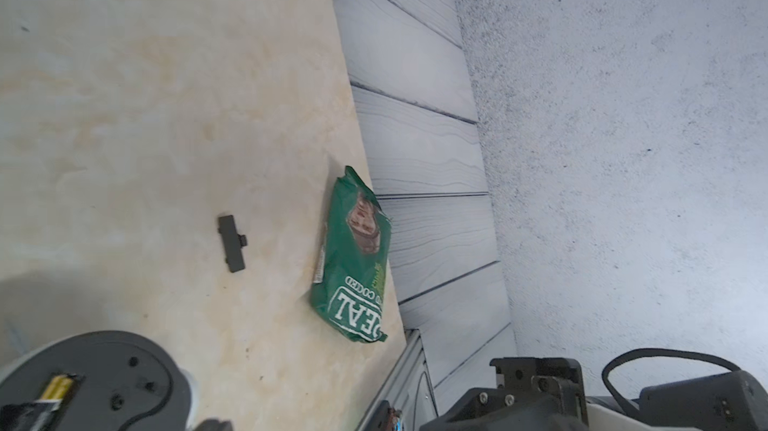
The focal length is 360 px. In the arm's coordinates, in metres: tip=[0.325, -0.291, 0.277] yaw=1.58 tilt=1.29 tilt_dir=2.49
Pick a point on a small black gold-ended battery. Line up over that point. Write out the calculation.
Small black gold-ended battery: at (35, 421)
Spot straight below the gripper: (0, 406)
Error right in the picture ~ 0.016 m
Error up in the picture ~ -0.007 m
Picture right, in the arm's axes = (cos(yaw), sin(yaw)) = (cos(1.58), sin(1.58)) = (-0.009, 1.000)
Picture up, in the arm's axes = (-sin(yaw), cos(yaw)) = (-1.000, -0.009)
Move = error right * picture right + error up * picture up = 0.016 * (-0.009, 1.000) + (-0.007) * (-1.000, -0.009) = (0.007, 0.016) m
New position = tip + move = (0.325, -0.291) + (0.007, 0.016) = (0.332, -0.275) m
Distance to move = sqrt(0.007**2 + 0.016**2) = 0.017 m
Lined up to begin with (within 0.02 m)? 0.017 < 0.02, so yes
